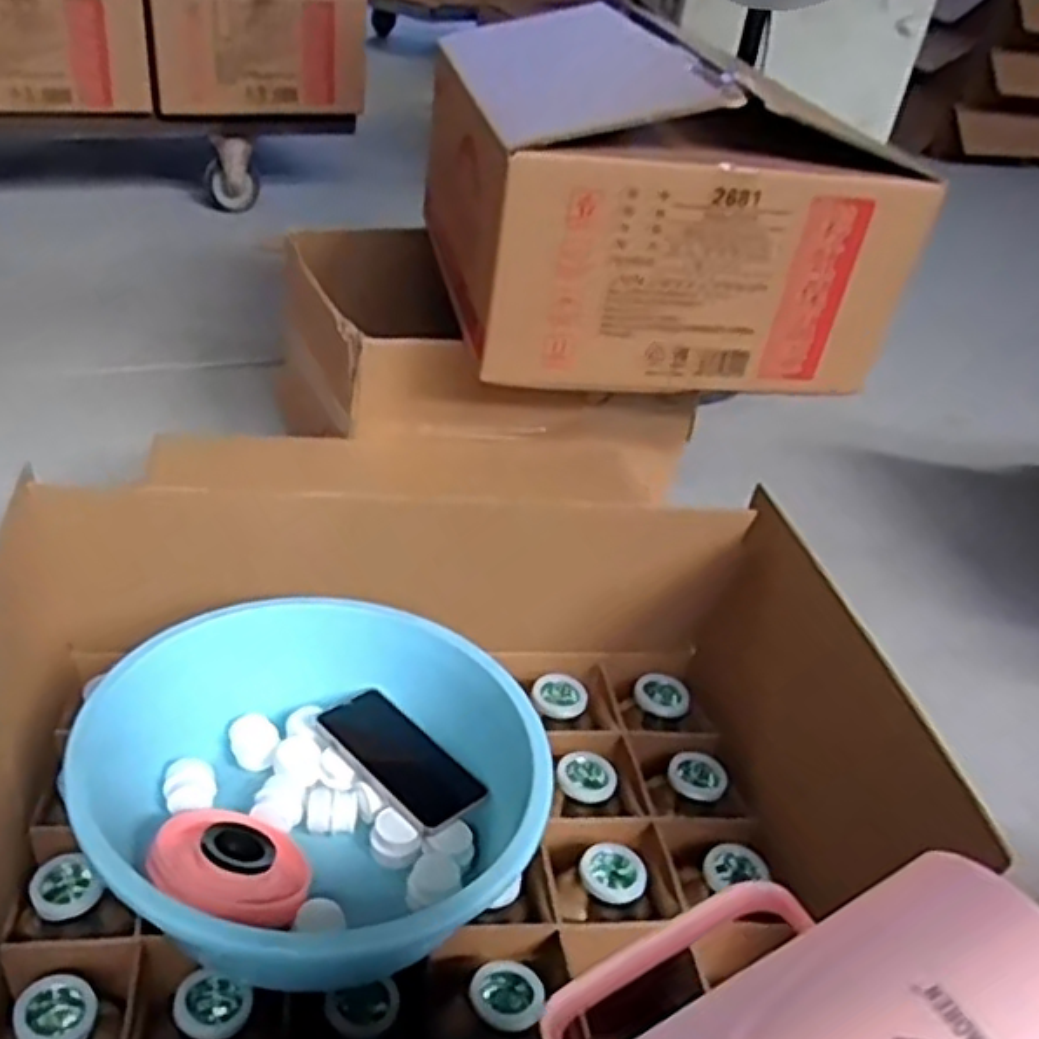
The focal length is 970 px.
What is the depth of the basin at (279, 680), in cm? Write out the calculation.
Edge pixels: (60, 795), (553, 795)
Real size ≈ 39.7 cm
Size in pixels = 553 − 60 = 493 px
Depth = focal length × real size ÷ size in pixels = 970 × 39.7 ÷ 493 = 78.1 cm
